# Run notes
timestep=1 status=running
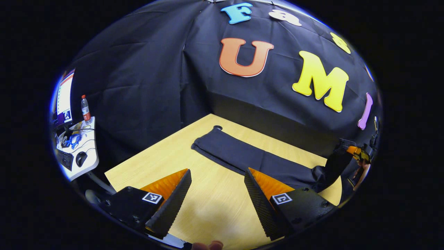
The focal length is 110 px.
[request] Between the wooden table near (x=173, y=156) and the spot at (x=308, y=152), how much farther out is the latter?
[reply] The spot at (x=308, y=152) is 197 mm farther back.
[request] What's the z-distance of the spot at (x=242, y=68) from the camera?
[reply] About 518 mm.
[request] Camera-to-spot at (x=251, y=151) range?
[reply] It's 480 mm away.
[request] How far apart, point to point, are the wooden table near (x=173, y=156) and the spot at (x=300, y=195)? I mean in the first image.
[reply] roughly 410 mm
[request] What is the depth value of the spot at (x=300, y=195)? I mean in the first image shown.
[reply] Depth: 58 mm.
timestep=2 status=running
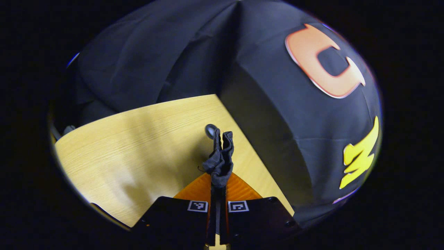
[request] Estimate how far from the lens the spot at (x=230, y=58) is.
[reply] It's 303 mm away.
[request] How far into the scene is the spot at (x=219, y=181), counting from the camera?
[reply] Close to 103 mm.
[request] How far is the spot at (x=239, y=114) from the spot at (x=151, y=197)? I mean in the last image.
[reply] About 392 mm apart.
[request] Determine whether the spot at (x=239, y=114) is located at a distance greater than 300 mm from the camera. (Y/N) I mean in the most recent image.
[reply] Y
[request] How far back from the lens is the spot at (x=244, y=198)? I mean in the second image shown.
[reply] 75 mm or so.
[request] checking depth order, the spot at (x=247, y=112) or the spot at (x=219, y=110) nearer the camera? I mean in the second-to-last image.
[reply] That would be the spot at (x=247, y=112).
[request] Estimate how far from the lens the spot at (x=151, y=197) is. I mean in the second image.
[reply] That's 137 mm.
